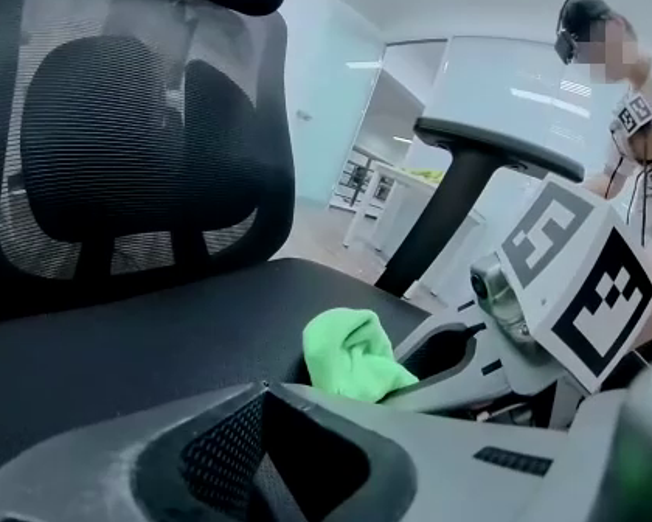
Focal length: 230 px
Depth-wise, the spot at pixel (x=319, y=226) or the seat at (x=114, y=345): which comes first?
the seat at (x=114, y=345)

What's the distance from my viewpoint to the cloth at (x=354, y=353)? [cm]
15.7 cm

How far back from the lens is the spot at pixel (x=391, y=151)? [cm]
360.6 cm

